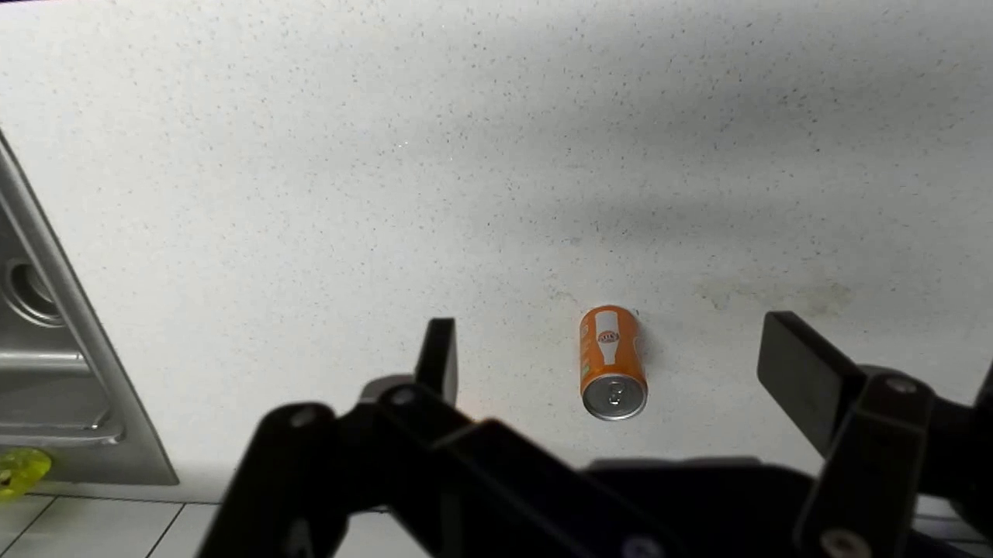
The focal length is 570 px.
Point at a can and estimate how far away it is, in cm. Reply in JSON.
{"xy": [611, 374], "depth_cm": 46.0}
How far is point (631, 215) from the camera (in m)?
0.492
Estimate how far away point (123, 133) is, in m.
0.519
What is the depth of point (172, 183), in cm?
53.7
